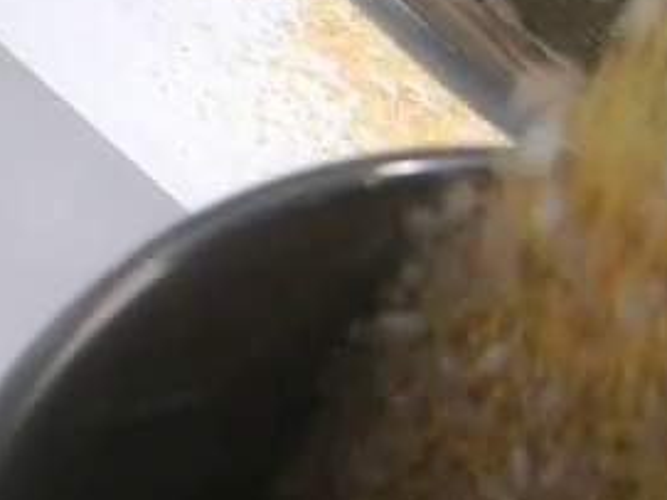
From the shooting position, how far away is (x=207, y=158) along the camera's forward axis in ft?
1.486

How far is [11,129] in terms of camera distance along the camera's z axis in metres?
0.978

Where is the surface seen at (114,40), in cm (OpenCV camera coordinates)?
(-7.7, -7.4, 43.2)

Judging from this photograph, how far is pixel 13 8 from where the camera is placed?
1.579ft

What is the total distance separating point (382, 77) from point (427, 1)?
0.134m

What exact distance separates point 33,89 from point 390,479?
943mm

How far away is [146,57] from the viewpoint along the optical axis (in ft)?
1.381

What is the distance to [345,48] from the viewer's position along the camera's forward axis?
0.312 m

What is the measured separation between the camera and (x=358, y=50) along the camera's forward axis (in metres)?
0.309

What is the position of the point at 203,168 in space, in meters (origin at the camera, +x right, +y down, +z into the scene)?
(-0.050, -0.031, 0.467)

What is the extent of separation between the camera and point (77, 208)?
38.07 inches

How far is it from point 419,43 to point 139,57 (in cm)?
26.6

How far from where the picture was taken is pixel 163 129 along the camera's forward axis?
466mm

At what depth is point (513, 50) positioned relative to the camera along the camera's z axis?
0.176 m

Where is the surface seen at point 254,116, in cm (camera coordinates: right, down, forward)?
(-2.5, -4.3, 39.2)
